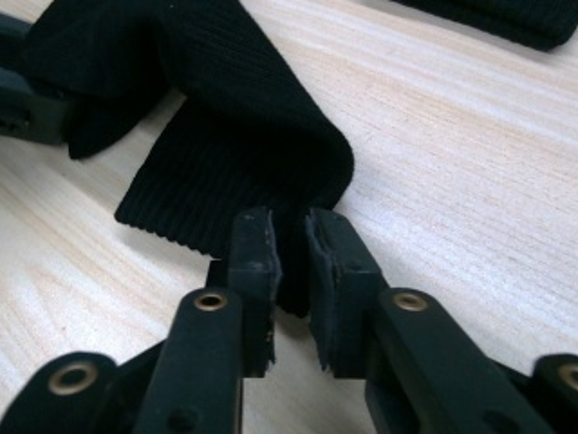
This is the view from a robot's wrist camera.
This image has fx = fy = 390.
The ribbed cuff located at (233, 181) vs the spot at pixel (335, 373): is the first one nearer the camera? (Y/N) N
Depth estimate for the spot at pixel (264, 337), please. A rough figure will do. Tell me briefly. 72 mm or so.
Can you tell how far the spot at pixel (29, 49) is from the camera? A rough figure will do. Tell me briefly. Maybe 110 mm.
How far into the scene is the spot at pixel (250, 386), counting from the camera? A rough figure will do. Tell me briefly. The camera is 103 mm from the spot at pixel (250, 386).
How far away from the viewer does the spot at pixel (504, 340) sit? A rough figure will do. Tell me briefly. Somewhere near 103 mm.
In three-dimensional space, how far apart are the ribbed cuff located at (233, 181) and the spot at pixel (504, 340)? A rough figure will do. Tell me briefly. Just about 80 mm.
How far is the spot at pixel (550, 319) from me, looking through this camera? A rough figure will do. Tell me briefly. It's 104 mm away.
how far away is the spot at pixel (190, 284) from the camera in this shot
A rough figure will do. Tell me briefly. About 113 mm.
